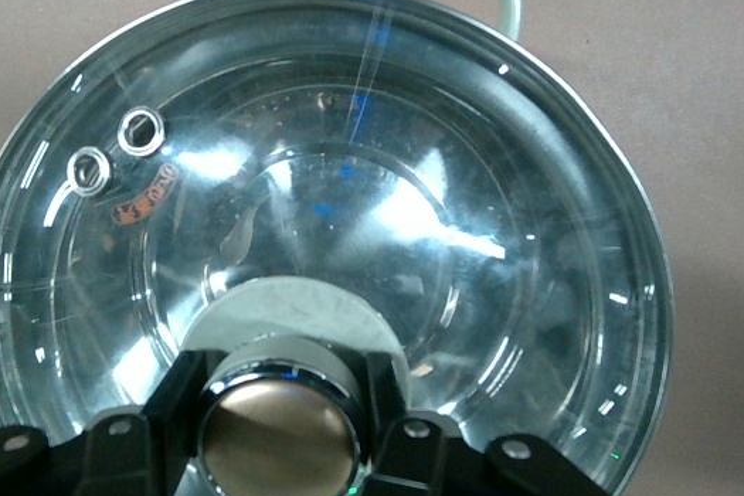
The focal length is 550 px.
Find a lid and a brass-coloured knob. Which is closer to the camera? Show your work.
Lid: at (428, 203), depth ≈ 18.4 cm
Brass-coloured knob: at (279, 444), depth ≈ 12.9 cm
Compare the depths: 12.9 < 18.4
Answer: brass-coloured knob
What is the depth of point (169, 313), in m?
0.19
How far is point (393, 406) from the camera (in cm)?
12.9
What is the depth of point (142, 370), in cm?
19.4
